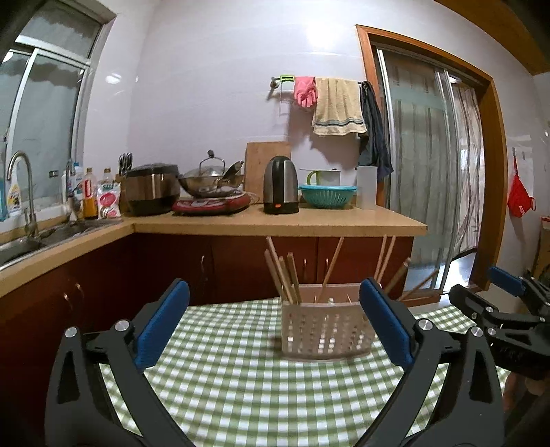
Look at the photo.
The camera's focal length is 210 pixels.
### distance from camera to the spot at pixel (393, 76) (cm)? Just the number.
121.2

### farther from camera: the spot at pixel (306, 54) or the spot at pixel (413, 147)?
spot at pixel (413, 147)

### The spot at pixel (300, 196) farther than the spot at pixel (393, 225) by (cm)? Just the number.
51.4

